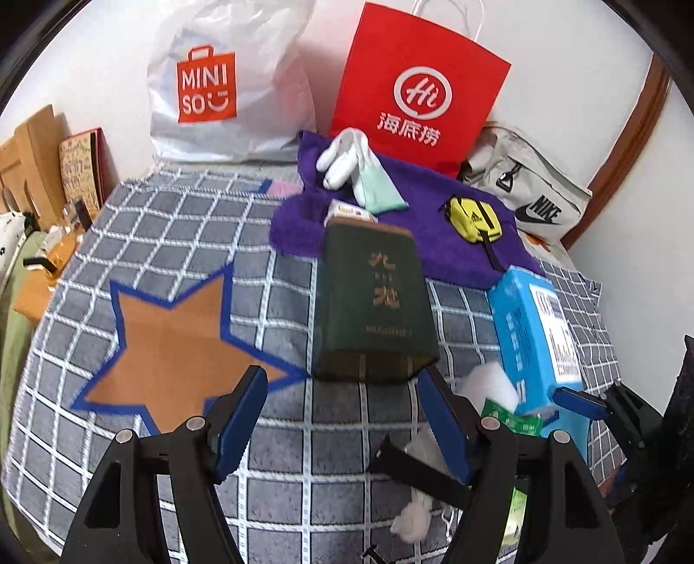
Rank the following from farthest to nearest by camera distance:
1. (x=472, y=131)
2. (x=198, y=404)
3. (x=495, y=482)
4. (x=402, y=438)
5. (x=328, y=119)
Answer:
1. (x=328, y=119)
2. (x=472, y=131)
3. (x=402, y=438)
4. (x=198, y=404)
5. (x=495, y=482)

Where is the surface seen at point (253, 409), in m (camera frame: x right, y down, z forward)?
(-0.034, 0.041, 0.092)

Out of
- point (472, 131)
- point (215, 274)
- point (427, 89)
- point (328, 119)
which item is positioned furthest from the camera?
point (328, 119)

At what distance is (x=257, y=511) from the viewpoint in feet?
0.426

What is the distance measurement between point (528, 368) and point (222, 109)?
0.432 m

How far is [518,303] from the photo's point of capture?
0.237 metres

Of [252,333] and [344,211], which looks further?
[344,211]

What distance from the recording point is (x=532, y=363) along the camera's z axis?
0.202 metres

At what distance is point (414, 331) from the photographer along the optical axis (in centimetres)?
16.6

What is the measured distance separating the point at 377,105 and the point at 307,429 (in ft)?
1.313

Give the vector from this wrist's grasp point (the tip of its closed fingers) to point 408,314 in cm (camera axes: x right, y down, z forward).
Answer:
(4.3, -2.6, 4.2)

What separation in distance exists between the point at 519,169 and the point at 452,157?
0.458ft

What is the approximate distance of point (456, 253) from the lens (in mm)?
319

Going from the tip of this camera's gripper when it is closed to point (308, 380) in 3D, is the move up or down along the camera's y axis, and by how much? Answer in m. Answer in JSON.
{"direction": "down", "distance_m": 0.025}

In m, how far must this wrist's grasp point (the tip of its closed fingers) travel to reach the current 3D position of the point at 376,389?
0.084

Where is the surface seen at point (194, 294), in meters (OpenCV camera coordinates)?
(-0.129, -0.006, 0.206)

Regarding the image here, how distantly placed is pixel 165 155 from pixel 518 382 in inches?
21.27

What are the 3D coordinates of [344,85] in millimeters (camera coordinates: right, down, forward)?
(2, -301, 283)

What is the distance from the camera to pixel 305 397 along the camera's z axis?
0.609 ft

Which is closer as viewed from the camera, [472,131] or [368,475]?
[368,475]

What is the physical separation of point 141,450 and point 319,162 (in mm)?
332

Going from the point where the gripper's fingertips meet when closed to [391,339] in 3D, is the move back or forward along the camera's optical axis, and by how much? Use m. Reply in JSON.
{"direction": "forward", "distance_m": 0.028}

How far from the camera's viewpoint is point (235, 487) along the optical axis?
13.5 cm

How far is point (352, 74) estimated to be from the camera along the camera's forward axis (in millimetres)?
267

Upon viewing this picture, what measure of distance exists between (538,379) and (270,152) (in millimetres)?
408

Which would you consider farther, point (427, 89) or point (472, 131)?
point (472, 131)

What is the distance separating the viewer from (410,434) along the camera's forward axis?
18.7cm
